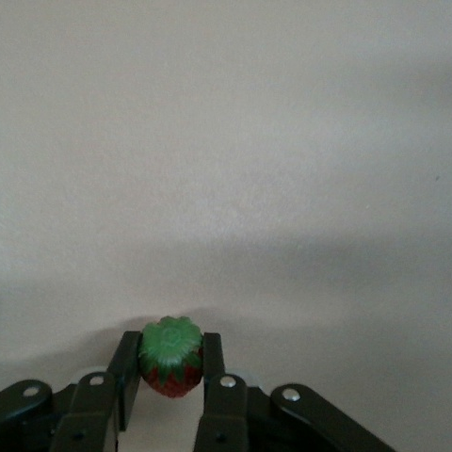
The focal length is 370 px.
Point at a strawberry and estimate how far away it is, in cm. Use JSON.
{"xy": [170, 343], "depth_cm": 14.9}
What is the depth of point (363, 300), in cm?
21.0
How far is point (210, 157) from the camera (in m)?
0.196
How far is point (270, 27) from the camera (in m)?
0.209
